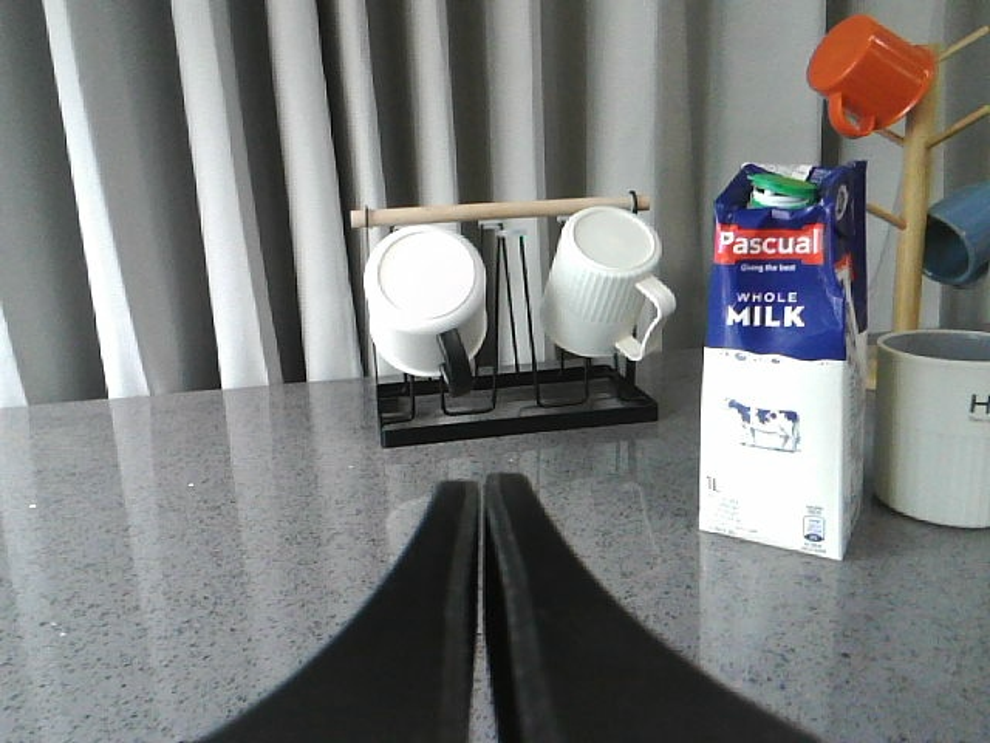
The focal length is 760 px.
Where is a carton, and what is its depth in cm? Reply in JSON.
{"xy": [781, 364], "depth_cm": 39.9}
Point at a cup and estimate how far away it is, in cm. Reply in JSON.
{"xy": [935, 426], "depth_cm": 41.9}
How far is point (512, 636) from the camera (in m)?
0.076
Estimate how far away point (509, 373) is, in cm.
71.5
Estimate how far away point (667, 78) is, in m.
0.771
